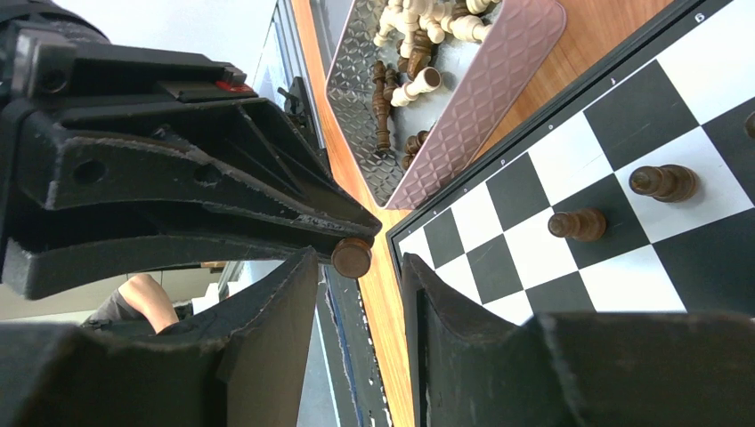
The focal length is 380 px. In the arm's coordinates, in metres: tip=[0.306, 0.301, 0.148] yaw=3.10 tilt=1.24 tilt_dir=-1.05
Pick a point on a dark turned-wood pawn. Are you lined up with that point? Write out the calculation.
Dark turned-wood pawn: pixel (667, 182)
Going straight down, the gripper lands at: (535, 249)
Error right in the image ~ 0.070 m
Error up in the image ~ 0.027 m
Image right, in the arm's axes = (cos(yaw), sin(yaw)) = (cos(3.10), sin(3.10)) = (-0.999, 0.042)
Image up, in the arm's axes = (-sin(yaw), cos(yaw)) = (-0.042, -0.999)
Move = error right * image right + error up * image up = 0.070 * (-0.999, 0.042) + 0.027 * (-0.042, -0.999) = (-0.071, -0.024) m
Goal = tip + move = (0.306, 0.301) + (-0.071, -0.024) = (0.235, 0.277) m
Length of the move = sqrt((-0.071)**2 + (-0.024)**2) = 0.075 m
Lined up (within 0.02 m)? 0.075 >= 0.02, so no
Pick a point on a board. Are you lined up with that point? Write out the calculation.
Board: pixel (656, 111)
Going straight down, the gripper lands at: (535, 249)
Error right in the image ~ 0.062 m
Error up in the image ~ 0.060 m
Image right, in the arm's axes = (cos(yaw), sin(yaw)) = (cos(3.10), sin(3.10)) = (-0.999, 0.042)
Image up, in the arm's axes = (-sin(yaw), cos(yaw)) = (-0.042, -0.999)
Move = error right * image right + error up * image up = 0.062 * (-0.999, 0.042) + 0.060 * (-0.042, -0.999) = (-0.064, -0.057) m
Goal = tip + move = (0.306, 0.301) + (-0.064, -0.057) = (0.242, 0.244) m
Length of the move = sqrt((-0.064)**2 + (-0.057)**2) = 0.086 m
Lined up (within 0.02 m)? 0.086 >= 0.02, so no
